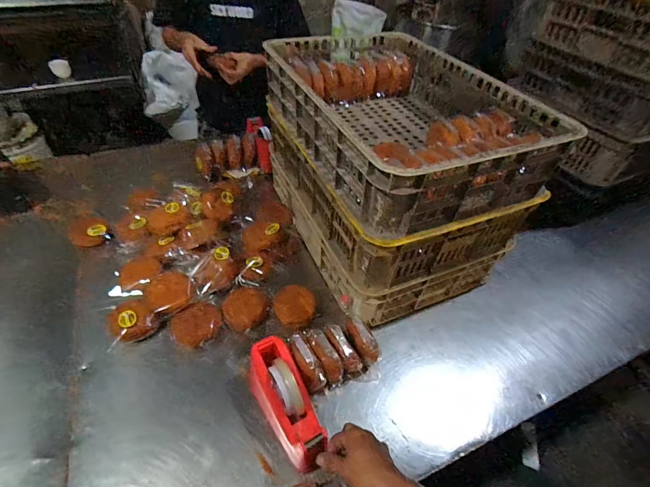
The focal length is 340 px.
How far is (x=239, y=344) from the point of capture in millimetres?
679

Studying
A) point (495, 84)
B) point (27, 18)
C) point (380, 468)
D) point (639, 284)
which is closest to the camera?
point (380, 468)

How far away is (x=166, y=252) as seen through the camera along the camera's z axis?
0.800m

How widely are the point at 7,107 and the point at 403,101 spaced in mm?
2253

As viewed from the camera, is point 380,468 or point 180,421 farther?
point 180,421

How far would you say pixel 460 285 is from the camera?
79.5 cm

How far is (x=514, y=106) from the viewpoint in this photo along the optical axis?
0.678m

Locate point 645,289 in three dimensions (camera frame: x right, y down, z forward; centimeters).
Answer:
(75.3, 10.8, 79.4)

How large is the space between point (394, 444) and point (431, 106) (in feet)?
2.581

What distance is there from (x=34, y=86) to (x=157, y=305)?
209.7cm

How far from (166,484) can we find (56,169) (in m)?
1.023

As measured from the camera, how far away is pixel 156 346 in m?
0.666

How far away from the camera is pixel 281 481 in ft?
1.766

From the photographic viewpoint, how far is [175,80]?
7.067ft

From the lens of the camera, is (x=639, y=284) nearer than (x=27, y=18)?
Yes

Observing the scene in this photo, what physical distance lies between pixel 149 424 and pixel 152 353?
12.7 cm

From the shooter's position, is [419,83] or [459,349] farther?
[419,83]

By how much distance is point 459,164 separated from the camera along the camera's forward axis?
47.7 centimetres

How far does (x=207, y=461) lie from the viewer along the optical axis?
21.63 inches

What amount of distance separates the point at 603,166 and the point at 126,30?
8.513ft

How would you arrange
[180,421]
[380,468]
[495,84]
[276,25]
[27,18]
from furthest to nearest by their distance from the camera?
[27,18] → [276,25] → [495,84] → [180,421] → [380,468]

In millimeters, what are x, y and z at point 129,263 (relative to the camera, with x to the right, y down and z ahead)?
(-449, 46, 777)

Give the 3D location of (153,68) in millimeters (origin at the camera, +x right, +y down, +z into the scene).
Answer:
(-1070, -1094, 2117)
